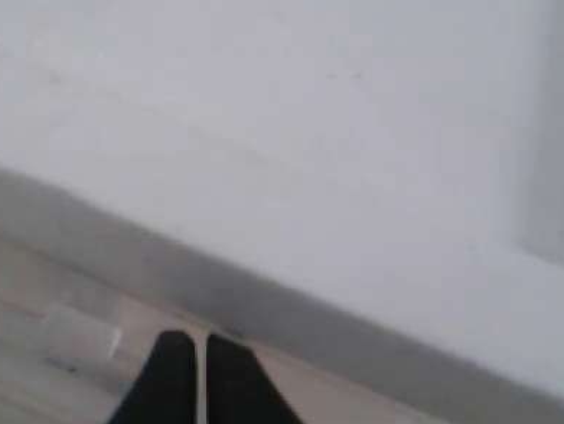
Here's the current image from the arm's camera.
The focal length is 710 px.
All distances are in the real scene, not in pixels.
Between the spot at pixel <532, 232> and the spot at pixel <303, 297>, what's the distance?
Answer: Around 0.038 metres
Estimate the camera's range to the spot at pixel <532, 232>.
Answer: Around 0.109 metres
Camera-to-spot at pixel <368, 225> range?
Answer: Around 0.099 metres
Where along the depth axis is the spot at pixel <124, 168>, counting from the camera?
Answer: Around 0.096 metres
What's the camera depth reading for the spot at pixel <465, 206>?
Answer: Around 0.110 metres
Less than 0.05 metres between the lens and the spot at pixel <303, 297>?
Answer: No
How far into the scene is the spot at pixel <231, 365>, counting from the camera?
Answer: Around 0.102 metres
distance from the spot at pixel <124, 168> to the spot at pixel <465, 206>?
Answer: Around 0.051 metres
